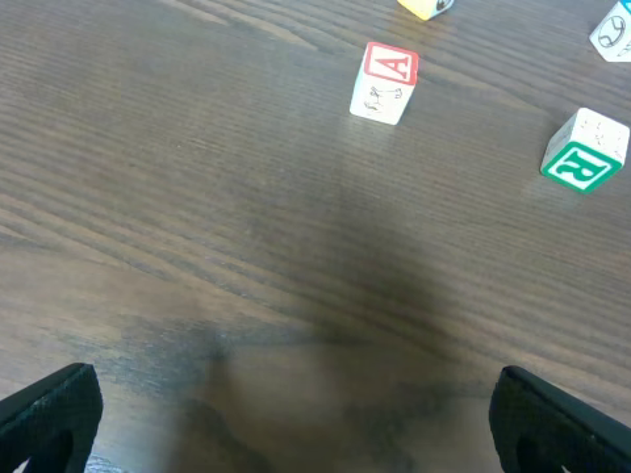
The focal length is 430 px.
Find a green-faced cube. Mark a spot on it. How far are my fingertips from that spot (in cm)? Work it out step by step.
Where the fingertips would meet: pixel (288, 388), depth ~ 9.5 cm
Green-faced cube: pixel (588, 145), depth ~ 22.6 cm
Ahead = object depth - fingertip depth = 22.6 - 9.5 = 13.1 cm
Right of the fingertips ~ 15.9 cm
Down from the fingertips ~ -8.3 cm
Distance = sqrt(ahead**2 + right**2 + down**2) = sqrt(13.1**2 + 15.9**2 + (-8.3)**2) = 22.2 cm
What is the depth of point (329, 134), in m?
0.245
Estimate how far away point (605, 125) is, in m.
0.235
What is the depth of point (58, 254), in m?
0.190
